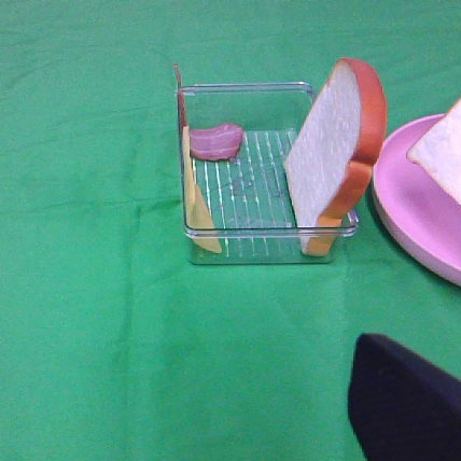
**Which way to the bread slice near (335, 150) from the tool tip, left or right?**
right

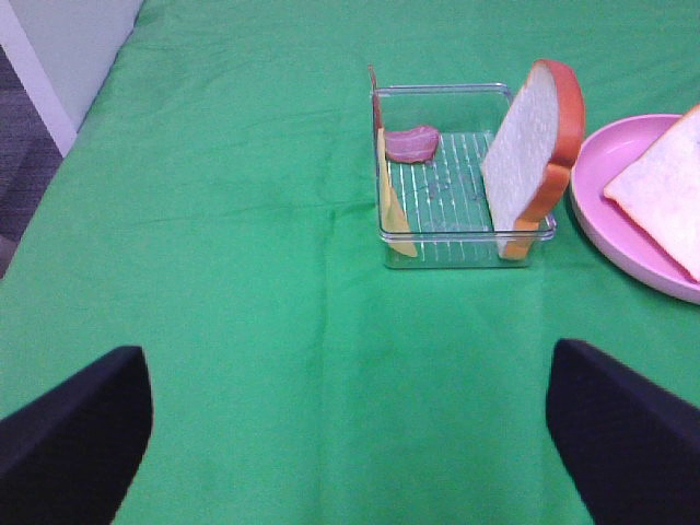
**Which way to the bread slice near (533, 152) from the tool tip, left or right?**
right

